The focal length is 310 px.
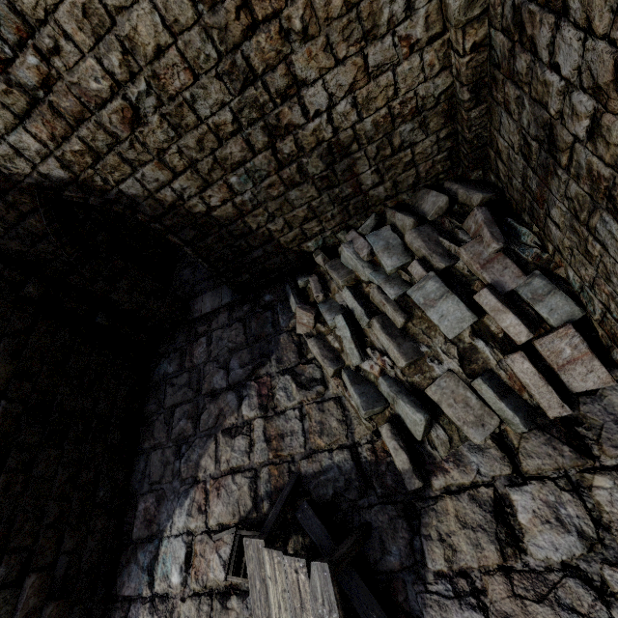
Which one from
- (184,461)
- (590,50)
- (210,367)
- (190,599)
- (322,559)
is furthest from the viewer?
(210,367)

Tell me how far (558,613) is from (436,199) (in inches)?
213

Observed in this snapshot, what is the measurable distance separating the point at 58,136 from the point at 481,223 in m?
6.29

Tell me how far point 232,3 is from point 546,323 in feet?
18.1

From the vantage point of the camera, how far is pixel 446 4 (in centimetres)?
363

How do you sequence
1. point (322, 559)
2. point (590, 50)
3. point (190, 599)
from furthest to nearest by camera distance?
point (190, 599) → point (322, 559) → point (590, 50)

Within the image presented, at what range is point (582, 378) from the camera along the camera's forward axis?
3910mm

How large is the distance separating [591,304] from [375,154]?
3785mm

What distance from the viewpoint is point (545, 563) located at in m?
3.38

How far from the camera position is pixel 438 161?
18.0 ft

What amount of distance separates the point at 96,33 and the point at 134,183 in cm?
199

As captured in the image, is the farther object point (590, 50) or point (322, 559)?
point (322, 559)

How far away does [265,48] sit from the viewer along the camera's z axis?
12.9 ft

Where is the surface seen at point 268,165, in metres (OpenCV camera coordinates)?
(-0.68, -2.42, 5.21)

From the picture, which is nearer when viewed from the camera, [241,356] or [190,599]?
[190,599]

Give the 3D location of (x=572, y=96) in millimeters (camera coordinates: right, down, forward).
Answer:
(2382, -1927, 2797)

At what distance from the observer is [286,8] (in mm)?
3646

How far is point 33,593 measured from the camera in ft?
16.2

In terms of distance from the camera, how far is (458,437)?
14.1ft

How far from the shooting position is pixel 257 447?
5793 millimetres

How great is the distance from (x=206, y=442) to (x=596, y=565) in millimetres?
6039

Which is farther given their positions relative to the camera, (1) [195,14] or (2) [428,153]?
(2) [428,153]

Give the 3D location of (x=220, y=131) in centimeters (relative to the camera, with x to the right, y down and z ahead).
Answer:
(-134, -269, 469)
